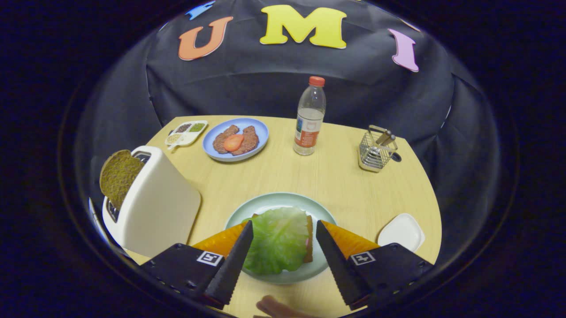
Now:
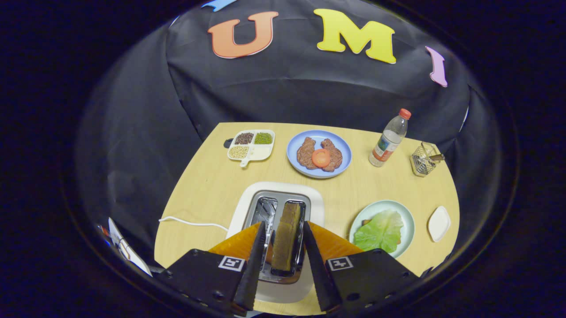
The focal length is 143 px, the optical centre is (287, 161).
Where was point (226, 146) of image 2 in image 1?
[169, 134]
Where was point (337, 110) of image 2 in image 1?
[280, 102]
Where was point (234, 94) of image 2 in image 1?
[190, 91]
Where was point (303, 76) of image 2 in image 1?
[246, 70]
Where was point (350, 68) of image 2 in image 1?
[294, 57]
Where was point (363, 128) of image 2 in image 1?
hidden
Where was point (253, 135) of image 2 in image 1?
[191, 125]
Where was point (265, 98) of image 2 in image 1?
[214, 93]
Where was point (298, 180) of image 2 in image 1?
[206, 164]
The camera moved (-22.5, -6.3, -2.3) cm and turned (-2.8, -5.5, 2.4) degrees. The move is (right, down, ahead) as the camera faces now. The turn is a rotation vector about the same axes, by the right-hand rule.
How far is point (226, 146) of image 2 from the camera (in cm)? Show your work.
In image 1: (169, 134)
Lens distortion: too large to triangulate
Depth by eye ~ 48.8 cm
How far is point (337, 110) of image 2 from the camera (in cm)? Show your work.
In image 1: (280, 102)
Lens distortion: too large to triangulate
Depth by eye ~ 61.3 cm
